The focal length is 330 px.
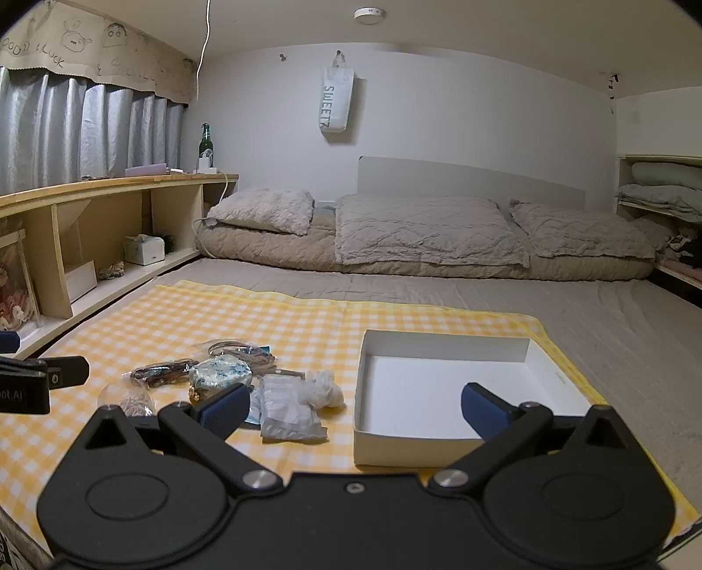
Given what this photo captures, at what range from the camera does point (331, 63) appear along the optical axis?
1.17 metres

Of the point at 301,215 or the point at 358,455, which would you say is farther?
the point at 301,215

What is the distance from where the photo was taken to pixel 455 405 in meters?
0.44

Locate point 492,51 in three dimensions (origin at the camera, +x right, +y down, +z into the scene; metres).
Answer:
(0.596, -1.128, 1.039)

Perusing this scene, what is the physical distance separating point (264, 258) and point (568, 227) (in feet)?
3.90

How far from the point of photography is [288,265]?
1075mm

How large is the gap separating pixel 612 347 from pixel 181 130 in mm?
1888

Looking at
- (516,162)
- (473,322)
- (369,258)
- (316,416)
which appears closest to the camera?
(316,416)

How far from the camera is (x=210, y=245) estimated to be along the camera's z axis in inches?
42.80

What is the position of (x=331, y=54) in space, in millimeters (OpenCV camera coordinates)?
(-120, -1120, 1147)

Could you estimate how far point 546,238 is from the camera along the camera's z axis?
1.10m

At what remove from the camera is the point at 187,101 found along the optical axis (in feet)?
3.96

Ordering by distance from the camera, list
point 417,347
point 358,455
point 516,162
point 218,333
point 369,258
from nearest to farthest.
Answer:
1. point 358,455
2. point 417,347
3. point 218,333
4. point 369,258
5. point 516,162

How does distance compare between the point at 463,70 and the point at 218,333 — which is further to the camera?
the point at 463,70

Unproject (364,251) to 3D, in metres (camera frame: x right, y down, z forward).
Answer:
(0.020, -0.175, 1.073)

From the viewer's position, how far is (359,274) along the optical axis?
1.08 meters

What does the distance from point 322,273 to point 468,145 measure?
0.89 metres

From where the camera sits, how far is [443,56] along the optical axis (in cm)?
112.6

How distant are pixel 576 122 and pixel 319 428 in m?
1.76

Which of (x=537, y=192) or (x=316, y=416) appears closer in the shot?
(x=316, y=416)

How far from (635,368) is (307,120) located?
1474mm

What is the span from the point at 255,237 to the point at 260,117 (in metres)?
0.65

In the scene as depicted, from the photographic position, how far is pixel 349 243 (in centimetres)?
108.2
